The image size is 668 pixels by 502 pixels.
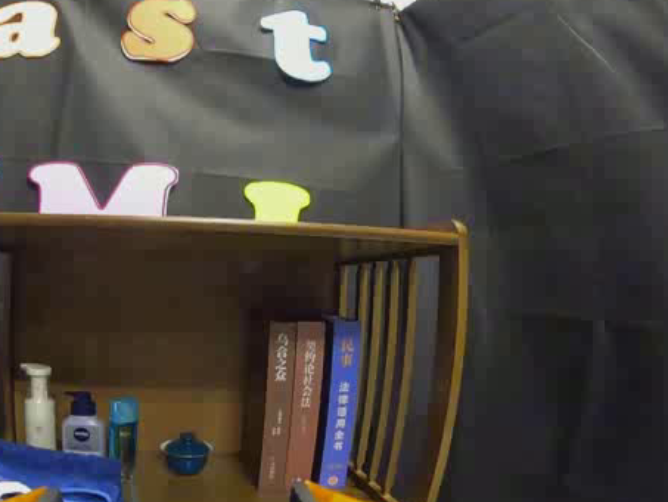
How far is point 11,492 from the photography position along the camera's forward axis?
0.330 metres

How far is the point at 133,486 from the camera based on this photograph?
1.712 ft

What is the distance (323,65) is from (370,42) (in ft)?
0.728

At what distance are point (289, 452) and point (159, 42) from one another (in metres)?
1.145

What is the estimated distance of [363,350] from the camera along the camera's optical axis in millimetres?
648

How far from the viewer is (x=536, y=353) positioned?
941 millimetres

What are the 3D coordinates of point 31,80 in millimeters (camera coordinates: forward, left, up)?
(957, 700, 514)

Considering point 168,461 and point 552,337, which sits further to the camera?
point 552,337

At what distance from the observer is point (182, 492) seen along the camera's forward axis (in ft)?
1.734

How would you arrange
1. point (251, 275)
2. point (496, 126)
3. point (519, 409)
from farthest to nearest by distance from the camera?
point (496, 126), point (519, 409), point (251, 275)

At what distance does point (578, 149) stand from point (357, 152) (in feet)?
1.941

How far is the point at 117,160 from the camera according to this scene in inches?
40.28

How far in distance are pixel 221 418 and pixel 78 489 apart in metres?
0.332

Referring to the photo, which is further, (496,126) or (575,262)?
(496,126)

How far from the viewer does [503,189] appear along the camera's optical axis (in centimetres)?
109.7

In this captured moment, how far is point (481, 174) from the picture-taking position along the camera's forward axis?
1.168m

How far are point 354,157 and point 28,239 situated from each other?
0.938 metres

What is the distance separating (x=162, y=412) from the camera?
2.205 ft

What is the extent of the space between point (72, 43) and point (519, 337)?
1.331 m

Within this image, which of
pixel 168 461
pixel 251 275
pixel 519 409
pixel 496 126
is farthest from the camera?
pixel 496 126

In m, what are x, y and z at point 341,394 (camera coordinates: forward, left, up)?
(0.602, -0.017, -0.209)

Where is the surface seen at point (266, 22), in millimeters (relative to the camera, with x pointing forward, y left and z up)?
(1246, 140, 752)

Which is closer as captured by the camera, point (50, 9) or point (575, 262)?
point (575, 262)
